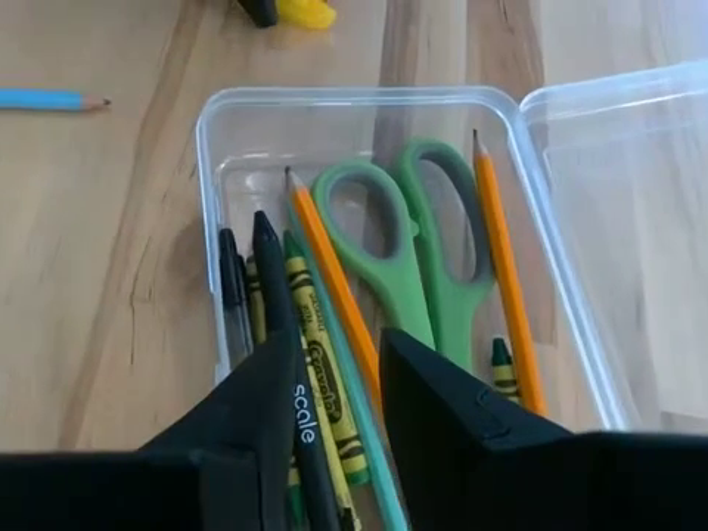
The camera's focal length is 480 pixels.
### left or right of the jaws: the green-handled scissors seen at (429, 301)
right

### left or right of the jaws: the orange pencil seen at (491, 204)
right

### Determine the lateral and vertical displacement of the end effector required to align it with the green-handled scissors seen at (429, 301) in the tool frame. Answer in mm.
44 to the right, then 21 down

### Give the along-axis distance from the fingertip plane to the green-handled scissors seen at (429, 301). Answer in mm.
73

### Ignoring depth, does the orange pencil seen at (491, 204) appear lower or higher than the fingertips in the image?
higher

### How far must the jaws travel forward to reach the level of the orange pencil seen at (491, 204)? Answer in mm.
96

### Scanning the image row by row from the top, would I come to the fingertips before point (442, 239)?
no

